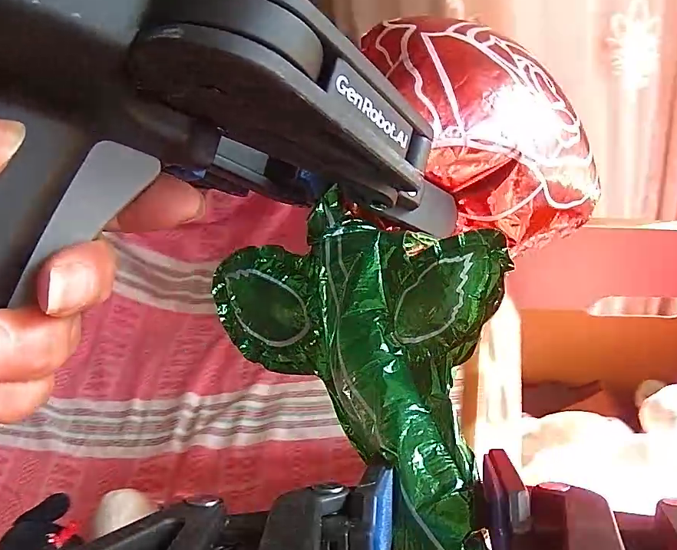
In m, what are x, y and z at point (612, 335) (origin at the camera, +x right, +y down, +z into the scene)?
(0.208, 0.045, 0.402)

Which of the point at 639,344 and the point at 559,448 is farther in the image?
the point at 639,344

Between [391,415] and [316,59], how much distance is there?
0.253 feet

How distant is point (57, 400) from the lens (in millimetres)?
628

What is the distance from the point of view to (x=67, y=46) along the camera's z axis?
0.091m

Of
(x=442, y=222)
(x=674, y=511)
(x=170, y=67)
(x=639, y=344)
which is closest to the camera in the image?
(x=674, y=511)

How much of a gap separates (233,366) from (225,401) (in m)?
0.056

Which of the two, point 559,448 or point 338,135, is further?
point 559,448

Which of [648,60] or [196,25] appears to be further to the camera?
[648,60]

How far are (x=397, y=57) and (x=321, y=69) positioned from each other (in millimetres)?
102

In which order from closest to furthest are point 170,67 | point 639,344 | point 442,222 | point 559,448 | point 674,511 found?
point 674,511 < point 170,67 < point 442,222 < point 559,448 < point 639,344

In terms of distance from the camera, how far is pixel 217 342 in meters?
0.686

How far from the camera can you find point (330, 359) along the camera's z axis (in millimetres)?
144

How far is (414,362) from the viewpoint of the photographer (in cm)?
13.5

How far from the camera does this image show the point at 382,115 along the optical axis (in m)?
0.122

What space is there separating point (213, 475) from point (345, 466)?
0.426ft

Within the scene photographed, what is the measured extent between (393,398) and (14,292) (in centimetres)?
9.1

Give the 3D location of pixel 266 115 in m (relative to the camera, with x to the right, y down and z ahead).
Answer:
(-0.015, -0.032, 0.111)

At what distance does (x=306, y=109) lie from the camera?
0.104 metres

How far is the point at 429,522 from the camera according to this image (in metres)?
0.114

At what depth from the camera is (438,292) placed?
5.45 inches

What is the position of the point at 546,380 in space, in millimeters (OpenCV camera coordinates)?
(168, 85, 440)

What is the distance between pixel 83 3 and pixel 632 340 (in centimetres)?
42.5
